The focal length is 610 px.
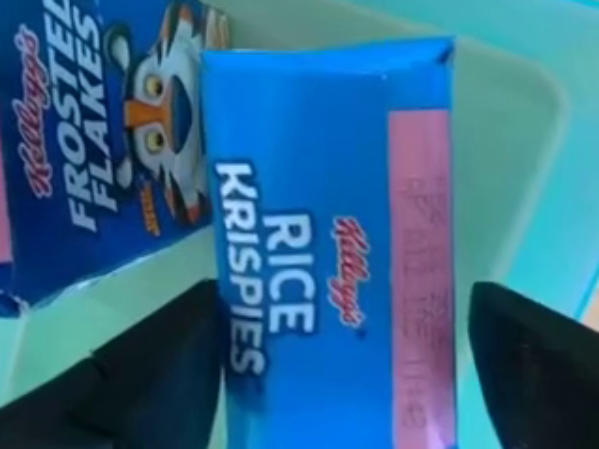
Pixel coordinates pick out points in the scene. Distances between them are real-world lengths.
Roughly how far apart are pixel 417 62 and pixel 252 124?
27 mm

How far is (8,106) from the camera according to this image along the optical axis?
0.355 ft

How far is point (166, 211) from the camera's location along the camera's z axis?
170 millimetres

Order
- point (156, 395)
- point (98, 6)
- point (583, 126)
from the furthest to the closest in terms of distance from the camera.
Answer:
point (583, 126)
point (98, 6)
point (156, 395)

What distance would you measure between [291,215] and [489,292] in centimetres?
3.5

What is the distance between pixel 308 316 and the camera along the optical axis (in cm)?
10.0

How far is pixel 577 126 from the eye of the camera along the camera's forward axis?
0.654 feet

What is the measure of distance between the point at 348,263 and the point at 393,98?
27mm

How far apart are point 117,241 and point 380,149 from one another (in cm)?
7.6

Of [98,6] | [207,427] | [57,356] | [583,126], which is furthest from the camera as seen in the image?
[57,356]

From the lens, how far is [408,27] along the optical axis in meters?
0.206

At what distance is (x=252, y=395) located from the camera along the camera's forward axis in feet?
0.334

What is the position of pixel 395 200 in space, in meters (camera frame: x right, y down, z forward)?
(0.015, -0.004, 0.096)

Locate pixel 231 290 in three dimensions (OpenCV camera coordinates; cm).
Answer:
(-1.1, 1.1, 10.0)

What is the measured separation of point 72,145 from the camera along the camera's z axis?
12.7 centimetres

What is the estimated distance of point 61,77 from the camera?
0.402 feet

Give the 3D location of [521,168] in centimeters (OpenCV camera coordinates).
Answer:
(7.5, -1.9, 20.6)

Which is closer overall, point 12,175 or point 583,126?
point 12,175

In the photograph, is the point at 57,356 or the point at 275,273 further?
the point at 57,356

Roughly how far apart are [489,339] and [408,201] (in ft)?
0.083

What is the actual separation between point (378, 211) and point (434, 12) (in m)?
0.131

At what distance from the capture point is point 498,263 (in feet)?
0.699
